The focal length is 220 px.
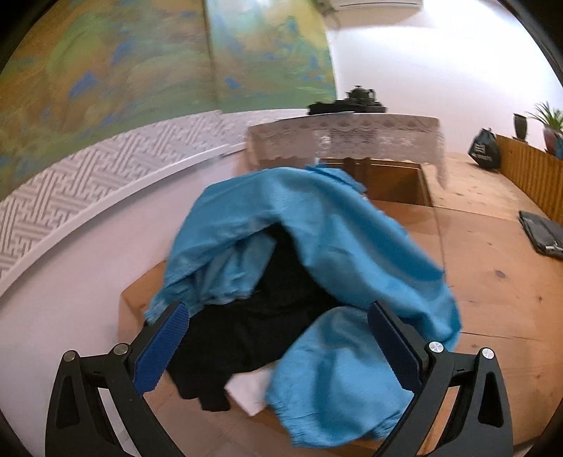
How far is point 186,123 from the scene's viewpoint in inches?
20.03

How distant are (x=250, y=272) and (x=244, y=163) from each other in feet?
1.956

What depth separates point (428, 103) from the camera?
3.840 feet

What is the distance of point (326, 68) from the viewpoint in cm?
129.2

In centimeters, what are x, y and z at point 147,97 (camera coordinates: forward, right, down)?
(38.6, -32.9, -35.4)

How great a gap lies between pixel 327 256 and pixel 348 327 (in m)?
0.103

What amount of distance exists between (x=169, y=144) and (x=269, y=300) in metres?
0.470

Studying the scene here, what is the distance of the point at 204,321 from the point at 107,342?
1.336 feet

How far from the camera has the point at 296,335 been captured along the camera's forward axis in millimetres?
269

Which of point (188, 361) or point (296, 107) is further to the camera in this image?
point (296, 107)

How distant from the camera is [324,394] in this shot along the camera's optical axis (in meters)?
0.202

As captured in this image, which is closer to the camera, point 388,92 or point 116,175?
point 116,175

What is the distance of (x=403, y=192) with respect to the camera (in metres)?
1.080

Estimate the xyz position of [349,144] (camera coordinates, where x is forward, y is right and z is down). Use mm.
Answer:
(614, 225, -296)

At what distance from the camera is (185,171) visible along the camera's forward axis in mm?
588

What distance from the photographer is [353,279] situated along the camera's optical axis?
286mm

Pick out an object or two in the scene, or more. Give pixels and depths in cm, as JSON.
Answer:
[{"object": "blue jacket", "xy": [317, 253], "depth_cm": 30.5}]

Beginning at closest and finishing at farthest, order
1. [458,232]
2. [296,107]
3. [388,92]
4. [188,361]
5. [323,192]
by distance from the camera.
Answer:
[188,361], [323,192], [458,232], [296,107], [388,92]
